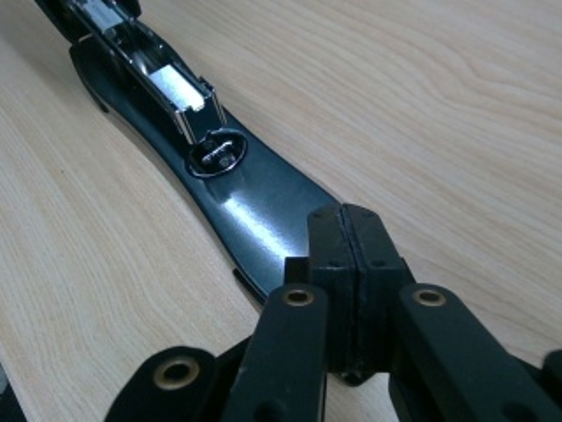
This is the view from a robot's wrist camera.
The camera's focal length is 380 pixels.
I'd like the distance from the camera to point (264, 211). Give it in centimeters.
15.5 cm
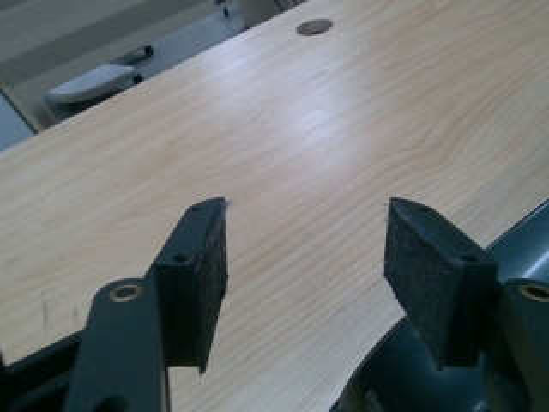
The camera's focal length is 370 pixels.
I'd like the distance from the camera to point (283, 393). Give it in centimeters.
19.8 cm
